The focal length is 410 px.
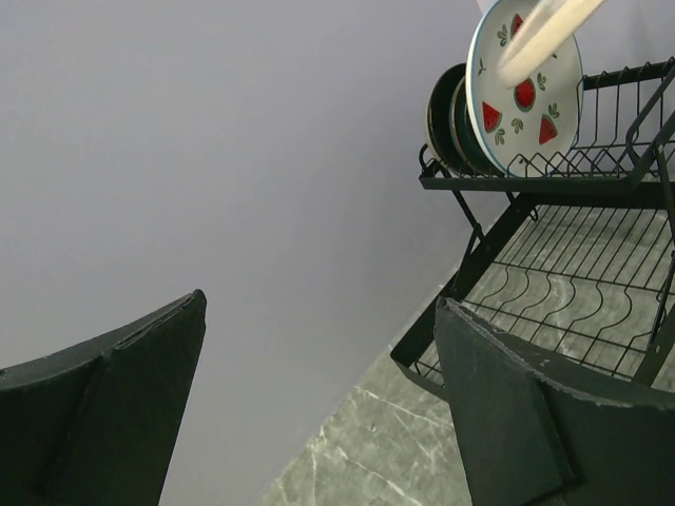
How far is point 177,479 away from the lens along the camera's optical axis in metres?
0.584

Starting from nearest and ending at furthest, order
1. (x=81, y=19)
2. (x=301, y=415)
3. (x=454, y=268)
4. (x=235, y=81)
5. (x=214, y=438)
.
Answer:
(x=81, y=19), (x=235, y=81), (x=214, y=438), (x=301, y=415), (x=454, y=268)

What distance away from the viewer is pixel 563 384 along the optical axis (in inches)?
2.85

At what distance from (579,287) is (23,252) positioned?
2.314 ft

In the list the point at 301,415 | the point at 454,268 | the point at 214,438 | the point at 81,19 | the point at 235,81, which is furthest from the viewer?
the point at 454,268

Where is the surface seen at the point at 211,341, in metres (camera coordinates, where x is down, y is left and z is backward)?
(0.119, 0.173, -0.574)

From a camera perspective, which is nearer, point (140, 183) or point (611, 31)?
point (140, 183)

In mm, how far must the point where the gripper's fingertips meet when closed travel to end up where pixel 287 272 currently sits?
471

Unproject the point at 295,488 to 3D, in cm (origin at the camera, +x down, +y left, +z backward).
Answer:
(35.6, 6.1, -62.5)

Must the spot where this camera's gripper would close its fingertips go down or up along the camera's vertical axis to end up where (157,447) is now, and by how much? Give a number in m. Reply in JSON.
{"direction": "down", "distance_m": 0.034}

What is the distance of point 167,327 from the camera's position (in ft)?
0.382

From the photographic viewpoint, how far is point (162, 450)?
115 millimetres

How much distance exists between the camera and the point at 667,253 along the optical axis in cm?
55.1

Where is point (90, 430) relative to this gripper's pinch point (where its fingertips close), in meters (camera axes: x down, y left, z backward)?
(0.017, 0.043, 0.069)

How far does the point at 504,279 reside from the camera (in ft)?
2.182

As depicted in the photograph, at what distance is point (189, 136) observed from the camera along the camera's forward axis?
20.23 inches

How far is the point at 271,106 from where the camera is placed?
0.561 meters

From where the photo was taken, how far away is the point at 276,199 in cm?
58.7

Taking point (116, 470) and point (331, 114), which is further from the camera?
point (331, 114)

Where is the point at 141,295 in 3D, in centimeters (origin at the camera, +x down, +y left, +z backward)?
(5.1, 24.5, -51.9)

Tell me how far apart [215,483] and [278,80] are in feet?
1.940

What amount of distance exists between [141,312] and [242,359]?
0.158 m

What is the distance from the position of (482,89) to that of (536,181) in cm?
11.6

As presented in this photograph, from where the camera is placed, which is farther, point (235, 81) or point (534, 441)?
point (235, 81)

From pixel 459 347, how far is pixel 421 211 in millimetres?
624

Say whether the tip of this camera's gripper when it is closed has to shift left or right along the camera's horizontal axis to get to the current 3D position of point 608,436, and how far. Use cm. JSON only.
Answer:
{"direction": "right", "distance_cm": 4.2}

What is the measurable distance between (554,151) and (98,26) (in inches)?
21.67
